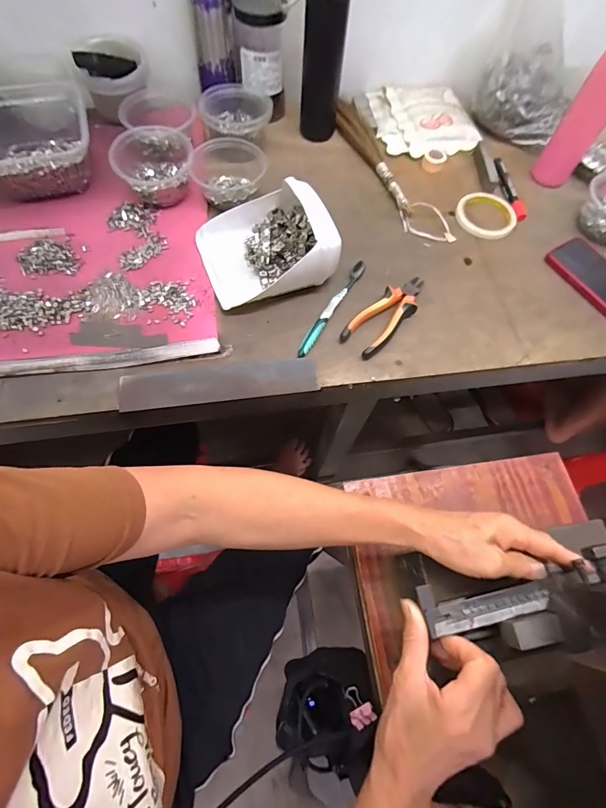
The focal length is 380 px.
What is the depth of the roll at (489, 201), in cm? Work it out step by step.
Edges: (455, 216), (516, 216)
Physical size across the line of sight ≈ 10.3 cm
Apparent size = 516 − 455 = 61 px
Depth = focal length × physical size ÷ apparent size = 380 × 10.3 ÷ 61 = 64.2 cm
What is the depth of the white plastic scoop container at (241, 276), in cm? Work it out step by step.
Edges: (209, 280), (332, 219)
Physical size across the line of sight ≈ 19.1 cm
Apparent size = √((332 − 209)² + (280 − 219)²) = 137 px
Depth = focal length × physical size ÷ apparent size = 380 × 19.1 ÷ 137 = 53.0 cm
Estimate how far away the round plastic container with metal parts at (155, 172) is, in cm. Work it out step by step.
Edges: (108, 157), (190, 157)
Physical size across the line of sight ≈ 12.5 cm
Apparent size = 190 − 108 = 82 px
Depth = focal length × physical size ÷ apparent size = 380 × 12.5 ÷ 82 = 57.9 cm
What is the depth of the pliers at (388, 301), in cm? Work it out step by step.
Edges: (339, 342), (422, 280)
Physical size across the line of sight ≈ 14.5 cm
Apparent size = √((422 − 339)² + (342 − 280)²) = 104 px
Depth = focal length × physical size ÷ apparent size = 380 × 14.5 ÷ 104 = 53.0 cm
